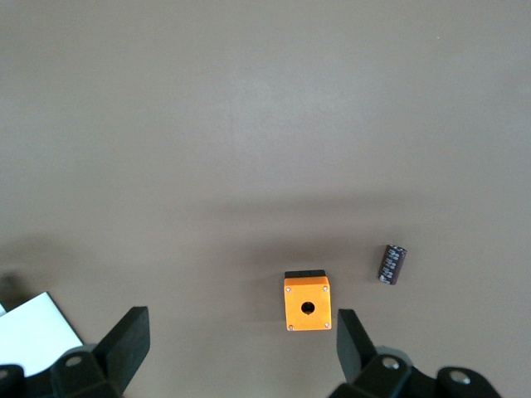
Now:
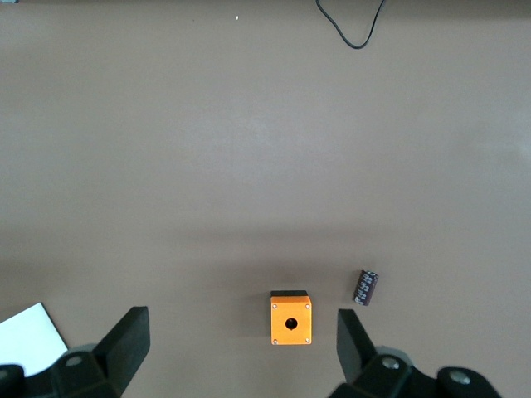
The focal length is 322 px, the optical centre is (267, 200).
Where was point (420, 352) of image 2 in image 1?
[457, 334]
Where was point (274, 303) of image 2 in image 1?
[287, 286]
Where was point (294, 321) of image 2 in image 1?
[311, 305]
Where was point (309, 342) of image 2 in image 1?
[328, 327]
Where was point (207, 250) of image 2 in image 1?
[212, 231]
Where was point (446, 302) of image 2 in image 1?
[488, 277]
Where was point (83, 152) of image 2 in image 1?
[70, 131]
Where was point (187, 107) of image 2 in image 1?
[177, 70]
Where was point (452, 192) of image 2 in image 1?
[495, 149]
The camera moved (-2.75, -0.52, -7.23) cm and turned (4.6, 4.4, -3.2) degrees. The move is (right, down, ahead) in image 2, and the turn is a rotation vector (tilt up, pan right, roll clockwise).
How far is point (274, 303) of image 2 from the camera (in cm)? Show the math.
Same point in image 1: (287, 286)
Lens distortion: small
With the camera's turn undone = (287, 286) rotated by (-4.6, -4.4, 3.2) degrees = (257, 315)
Disparity in x = 257 - 274 = -17 px
Pixels from centre = 257 - 267 = -10 px
Depth = (focal length × move right - pixels from centre × move ahead) / disparity = (322 × (-2.75) - (-10) × (-7.23)) / (-17) = (-885.5 - 72.3) / (-17) = -957.8 / (-17) = 56.3 cm
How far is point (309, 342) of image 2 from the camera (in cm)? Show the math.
Same point in image 1: (328, 327)
Lens distortion: small
With the camera's turn undone = (328, 327) rotated by (-4.6, -4.4, 3.2) degrees = (296, 359)
Disparity in y = 359 - 342 = 17 px
Pixels from centre = 359 - 200 = 159 px
Depth = (focal length × move down - pixels from centre × move ahead) / disparity = (322 × (-0.52) - 159 × (-7.23)) / 17 = (-167.44 - (-1149.57)) / 17 = 982.13 / 17 = 57.8 cm
